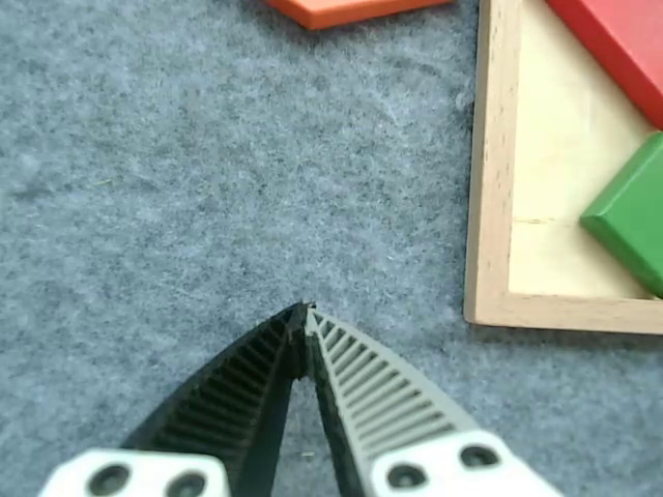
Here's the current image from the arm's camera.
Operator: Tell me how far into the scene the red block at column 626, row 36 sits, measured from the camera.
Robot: 13.2cm
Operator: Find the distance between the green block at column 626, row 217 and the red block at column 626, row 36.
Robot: 5.1cm
